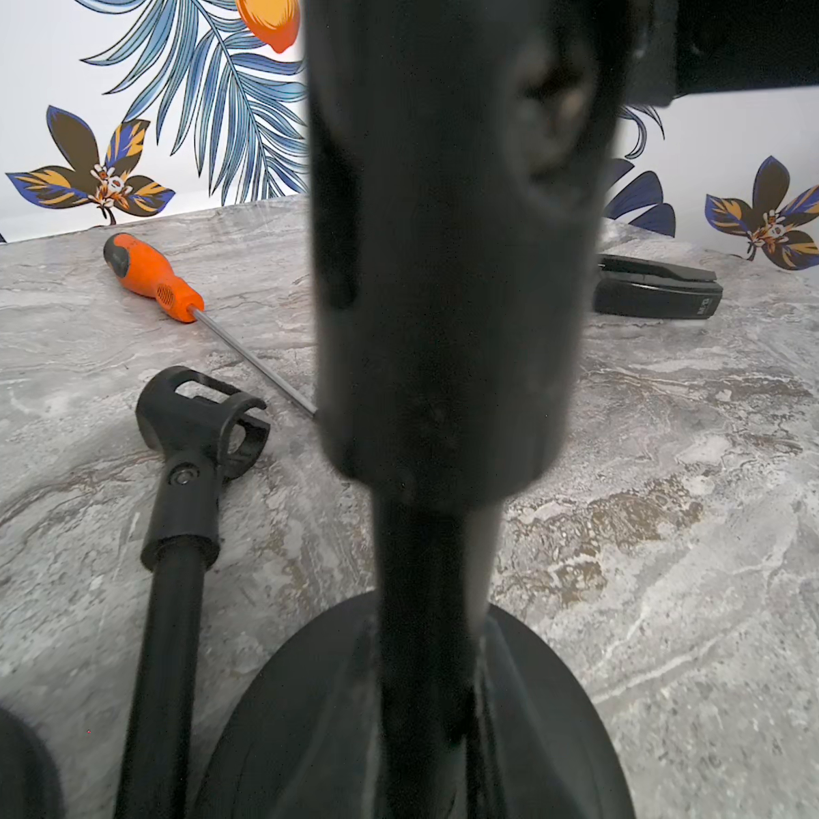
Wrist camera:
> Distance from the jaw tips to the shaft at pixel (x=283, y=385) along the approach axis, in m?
The shaft at pixel (x=283, y=385) is 0.169 m ahead.
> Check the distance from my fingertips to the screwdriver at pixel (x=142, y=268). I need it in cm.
Around 31.9 cm, I'd say.
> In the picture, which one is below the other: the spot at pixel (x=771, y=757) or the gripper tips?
The spot at pixel (x=771, y=757) appears below the gripper tips in the picture.
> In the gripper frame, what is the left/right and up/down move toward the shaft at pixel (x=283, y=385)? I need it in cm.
Go 8.3 cm left and 2.8 cm down.
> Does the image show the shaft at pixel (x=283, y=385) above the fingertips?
Yes.
